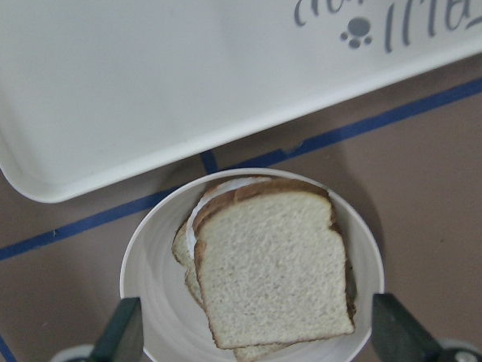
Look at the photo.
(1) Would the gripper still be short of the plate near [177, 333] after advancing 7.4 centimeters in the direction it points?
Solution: yes
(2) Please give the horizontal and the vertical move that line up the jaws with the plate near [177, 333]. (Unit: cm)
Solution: 5.4 centimeters to the left and 10.0 centimeters down, then it's aligned.
